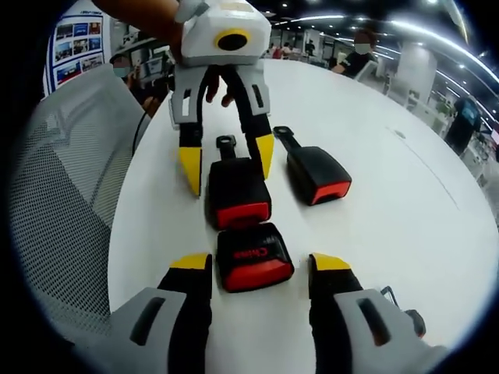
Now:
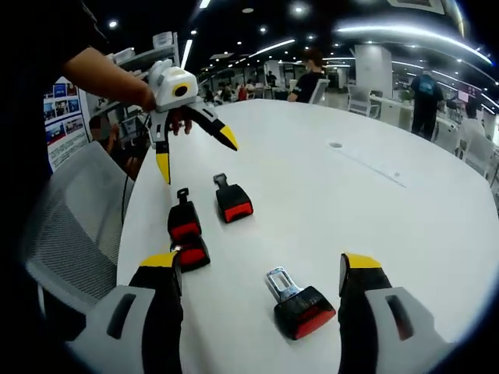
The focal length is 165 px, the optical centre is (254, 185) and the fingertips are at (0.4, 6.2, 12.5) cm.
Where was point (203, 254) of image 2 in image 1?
[283, 263]
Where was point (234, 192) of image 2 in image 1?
[323, 160]
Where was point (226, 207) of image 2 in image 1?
[320, 184]
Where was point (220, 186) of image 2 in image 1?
[291, 145]
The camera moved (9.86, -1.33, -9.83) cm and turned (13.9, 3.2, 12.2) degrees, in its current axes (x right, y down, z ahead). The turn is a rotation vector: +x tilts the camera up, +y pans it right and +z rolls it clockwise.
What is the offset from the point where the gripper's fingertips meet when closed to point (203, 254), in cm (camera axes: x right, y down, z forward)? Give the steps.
Same point in image 1: (283, 263)
Lens distortion: too large to triangulate
Depth by eye ≈ 19.0 cm
Right of the camera ≈ -6.4 cm
Down from the camera ≈ 8.8 cm
From the fingertips = (right, down, depth) − fingertips = (-6.4, 8.8, 19.0) − (0.4, 6.2, 12.5) = (-6.8, 2.6, 6.5) cm
Would the fingertips close on that exact spot? no
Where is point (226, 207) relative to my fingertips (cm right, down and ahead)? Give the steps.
Same point in image 1: (320, 184)
Lens distortion: small
Corrected for the turn = (320, 184) rotated by (-13.9, -3.2, -12.2) degrees = (313, 211)
Parallax in x = 313 − 226 = 87 px
Pixels from centre = 313 − 254 = 59 px
Depth = (focal length × move right − pixels from centre × move ahead) / parallax = (165 × 9.86 − 59 × (-9.83)) / 87 = (1626.9 − (-579.97)) / 87 = 2206.87 / 87 = 25.4 cm
Right of the camera = (x − centre x) × depth / focal length = (226 − 254) × 25.4 / 165 = -4.3 cm
Down from the camera = (y − centre y) × depth / focal length = (207 − 185) × 25.4 / 165 = 3.4 cm
From the fingertips = (right, down, depth) − fingertips = (-4.3, 3.4, 25.4) − (0.4, 6.2, 12.5) = (-4.7, -2.8, 12.9) cm
Would the fingertips close on that exact spot? no
